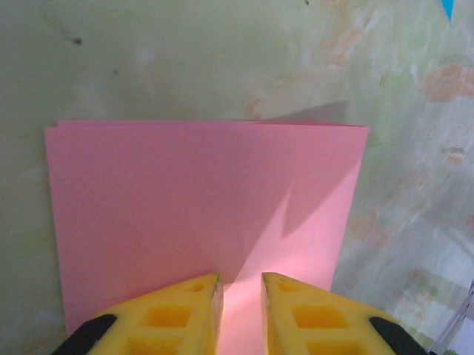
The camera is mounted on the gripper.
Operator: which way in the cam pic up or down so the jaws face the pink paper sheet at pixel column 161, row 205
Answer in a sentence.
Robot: I'd say up.
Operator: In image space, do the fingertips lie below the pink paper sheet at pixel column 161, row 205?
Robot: Yep.
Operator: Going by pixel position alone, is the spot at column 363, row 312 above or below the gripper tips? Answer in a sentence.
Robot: The spot at column 363, row 312 appears below the gripper tips in the picture.
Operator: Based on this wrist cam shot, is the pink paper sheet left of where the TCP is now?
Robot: yep
